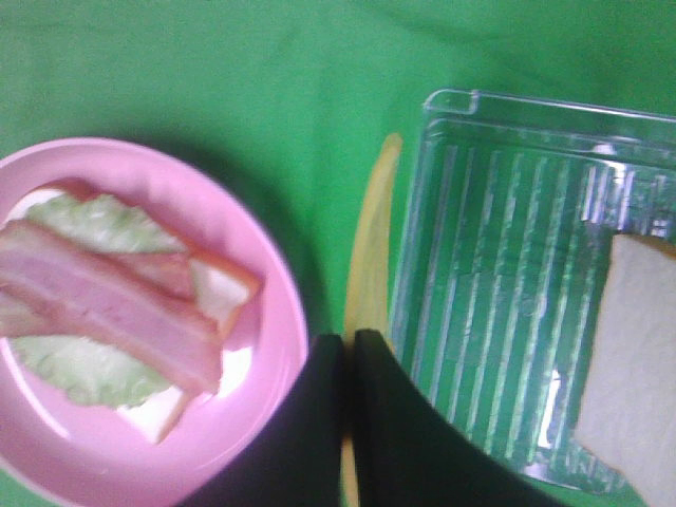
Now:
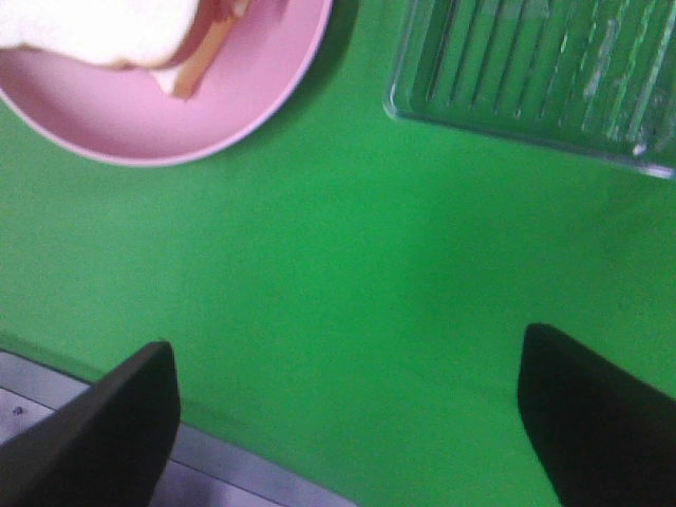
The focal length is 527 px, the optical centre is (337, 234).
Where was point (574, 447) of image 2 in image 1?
on the gripper
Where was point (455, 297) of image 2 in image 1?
out of view
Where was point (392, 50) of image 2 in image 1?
hidden
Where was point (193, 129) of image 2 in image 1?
[177, 479]
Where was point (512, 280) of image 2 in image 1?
out of view
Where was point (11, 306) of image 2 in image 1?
out of view
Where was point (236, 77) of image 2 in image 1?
[215, 424]
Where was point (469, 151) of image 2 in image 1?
hidden
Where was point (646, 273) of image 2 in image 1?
out of view
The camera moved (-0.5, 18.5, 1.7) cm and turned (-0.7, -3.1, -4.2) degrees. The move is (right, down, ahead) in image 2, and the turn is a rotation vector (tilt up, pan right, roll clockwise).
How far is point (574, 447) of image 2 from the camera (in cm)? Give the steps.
Same point in image 1: it moves with the camera, so can't triangulate
Depth ≈ 9.6 cm
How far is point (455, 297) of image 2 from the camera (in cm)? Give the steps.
Same point in image 1: out of view, so can't triangulate
Depth ≈ 28.4 cm
